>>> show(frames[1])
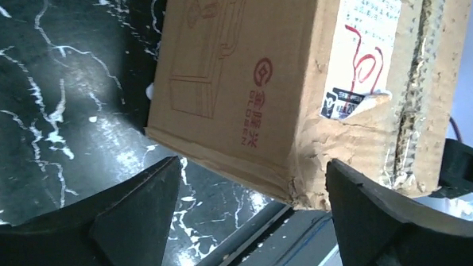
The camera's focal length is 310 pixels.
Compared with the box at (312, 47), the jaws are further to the left in the image.
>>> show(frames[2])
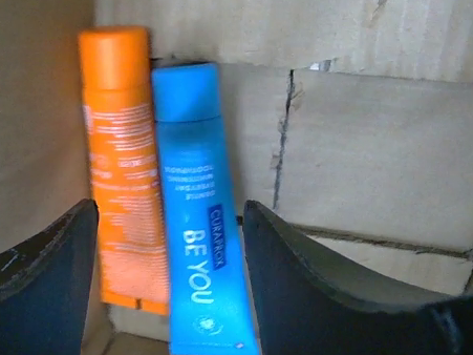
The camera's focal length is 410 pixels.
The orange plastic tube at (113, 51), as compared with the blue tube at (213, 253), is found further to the left in the image.
